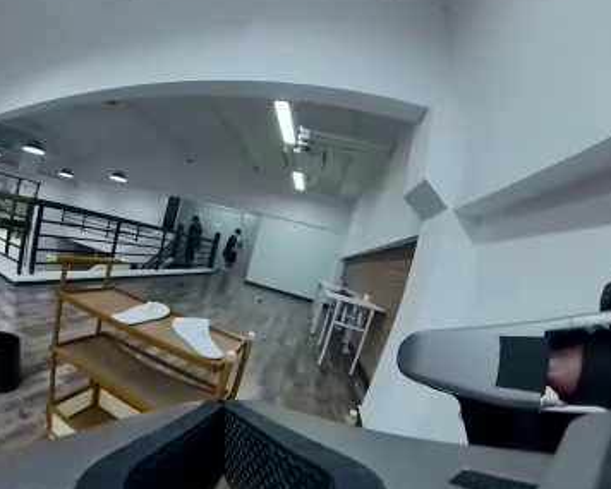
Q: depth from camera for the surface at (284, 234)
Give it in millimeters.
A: ~5952 millimeters.
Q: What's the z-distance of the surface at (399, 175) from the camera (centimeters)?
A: ~309.5 centimeters.
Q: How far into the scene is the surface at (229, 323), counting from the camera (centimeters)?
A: ~310.7 centimeters.
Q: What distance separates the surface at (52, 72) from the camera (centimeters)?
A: ~182.7 centimeters.
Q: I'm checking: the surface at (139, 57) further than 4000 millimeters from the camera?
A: Nope.
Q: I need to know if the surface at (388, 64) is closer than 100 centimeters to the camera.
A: Nope.
